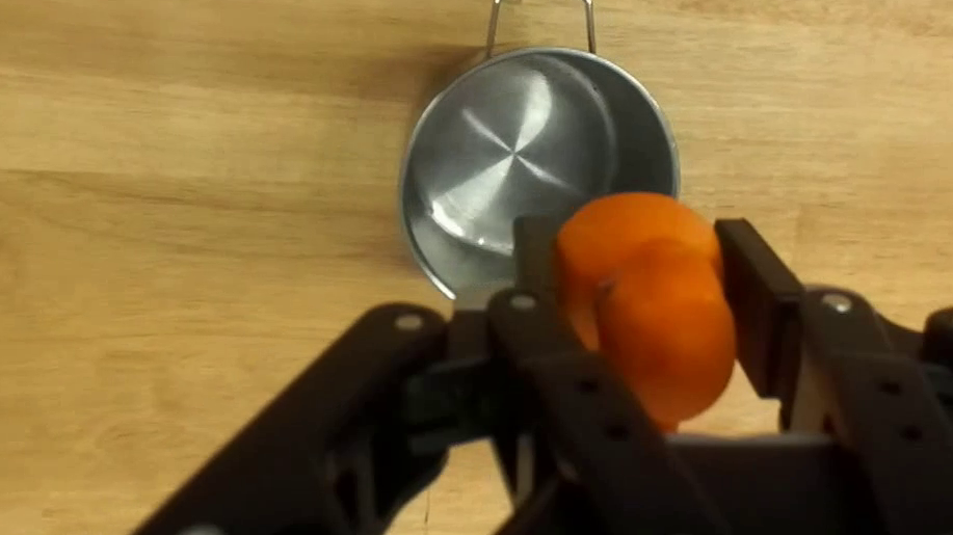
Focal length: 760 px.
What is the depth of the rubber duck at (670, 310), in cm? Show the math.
Physical size ~ 4.4 cm
Endpoints: (579, 210), (731, 377)
Size in pixels = sqrt((731 - 579)**2 + (377 - 210)**2) = 226 px
Depth = focal length * physical size / size in pixels = 760 * 4.4 / 226 = 14.8 cm
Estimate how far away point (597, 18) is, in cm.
30.7
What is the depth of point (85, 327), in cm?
31.6
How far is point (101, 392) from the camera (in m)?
0.324
